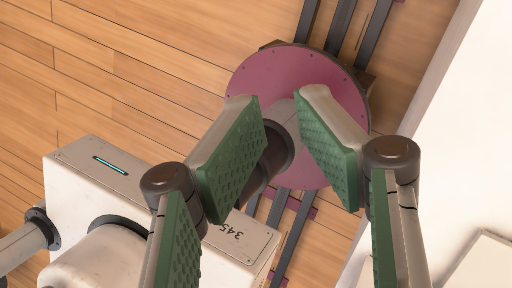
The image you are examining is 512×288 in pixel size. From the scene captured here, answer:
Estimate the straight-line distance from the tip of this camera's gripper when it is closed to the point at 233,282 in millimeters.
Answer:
429

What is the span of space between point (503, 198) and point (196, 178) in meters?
0.563

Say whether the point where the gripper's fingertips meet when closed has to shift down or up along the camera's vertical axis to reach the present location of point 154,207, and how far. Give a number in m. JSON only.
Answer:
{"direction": "down", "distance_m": 0.026}

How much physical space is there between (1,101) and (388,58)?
7.068ft

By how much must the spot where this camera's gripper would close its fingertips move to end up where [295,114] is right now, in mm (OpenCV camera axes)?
(101, -76, 947)

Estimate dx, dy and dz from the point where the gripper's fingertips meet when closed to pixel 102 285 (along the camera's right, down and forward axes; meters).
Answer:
(-0.204, 0.186, 0.345)

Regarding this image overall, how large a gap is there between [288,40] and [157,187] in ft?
4.365

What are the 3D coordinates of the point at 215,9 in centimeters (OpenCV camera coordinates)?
(-14.9, -49.6, 146.1)

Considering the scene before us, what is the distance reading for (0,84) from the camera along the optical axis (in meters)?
2.230

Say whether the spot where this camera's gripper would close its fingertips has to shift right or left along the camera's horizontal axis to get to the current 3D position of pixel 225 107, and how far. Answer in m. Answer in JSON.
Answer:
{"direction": "left", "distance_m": 0.021}

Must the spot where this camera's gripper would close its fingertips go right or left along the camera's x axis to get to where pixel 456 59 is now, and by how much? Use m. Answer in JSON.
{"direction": "right", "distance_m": 0.247}

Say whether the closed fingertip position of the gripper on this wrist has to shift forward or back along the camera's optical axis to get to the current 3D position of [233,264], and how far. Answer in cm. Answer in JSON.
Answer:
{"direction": "forward", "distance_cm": 36.8}

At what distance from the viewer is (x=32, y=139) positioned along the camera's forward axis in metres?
2.309

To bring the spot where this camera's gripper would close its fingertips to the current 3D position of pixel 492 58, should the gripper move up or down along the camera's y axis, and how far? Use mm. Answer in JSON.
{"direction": "up", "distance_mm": 99}

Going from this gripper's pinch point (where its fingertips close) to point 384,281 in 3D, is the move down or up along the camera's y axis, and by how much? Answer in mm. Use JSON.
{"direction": "down", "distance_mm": 34}

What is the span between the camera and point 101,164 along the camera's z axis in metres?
0.630

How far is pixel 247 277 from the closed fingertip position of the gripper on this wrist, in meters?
0.407

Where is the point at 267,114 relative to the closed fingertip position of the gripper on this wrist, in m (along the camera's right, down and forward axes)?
(0.022, -0.073, 0.914)

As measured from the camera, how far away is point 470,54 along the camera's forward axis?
19.62 inches

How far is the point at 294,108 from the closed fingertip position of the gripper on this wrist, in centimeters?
97.9
